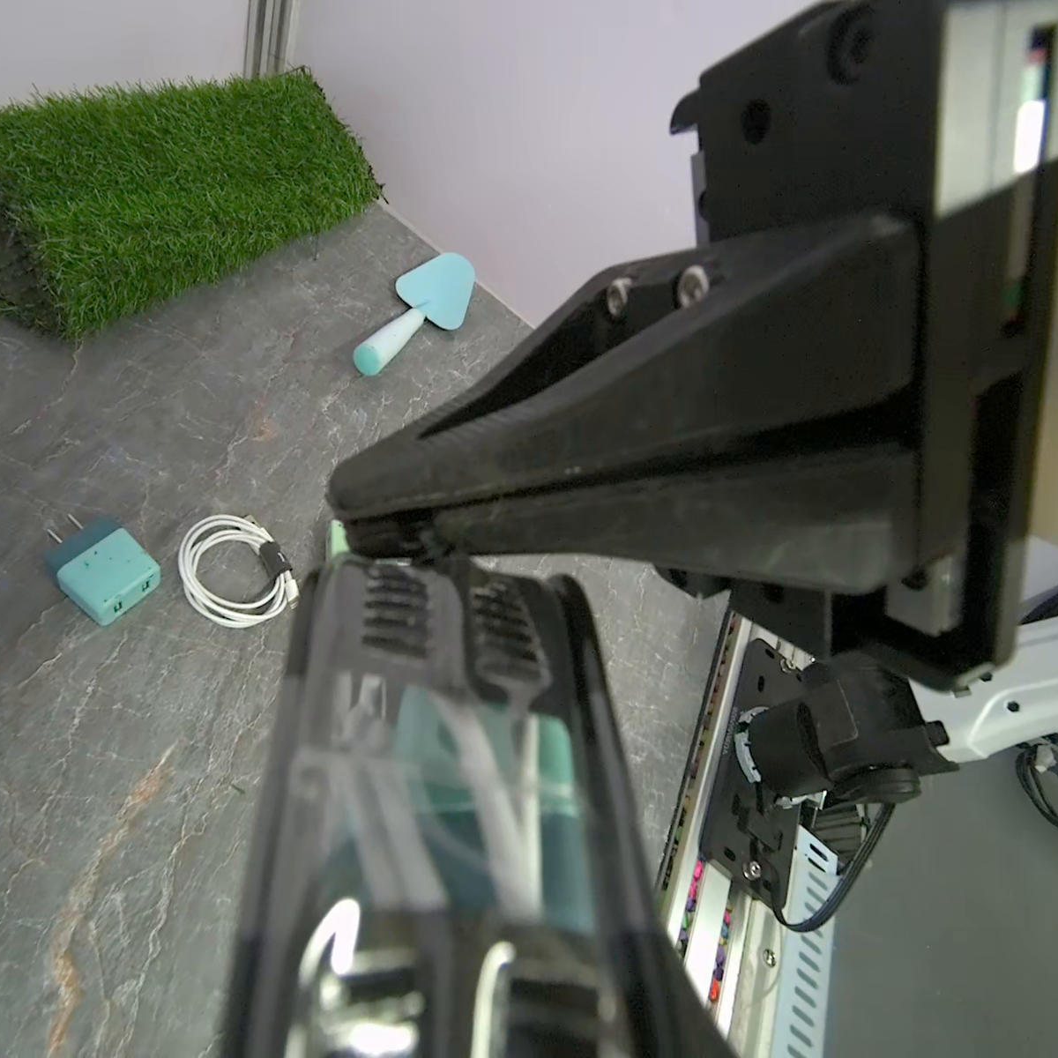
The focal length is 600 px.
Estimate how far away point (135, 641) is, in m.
0.349
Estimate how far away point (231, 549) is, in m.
0.398
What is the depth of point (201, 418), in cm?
43.7
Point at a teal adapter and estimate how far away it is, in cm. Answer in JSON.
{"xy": [103, 570], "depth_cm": 33.6}
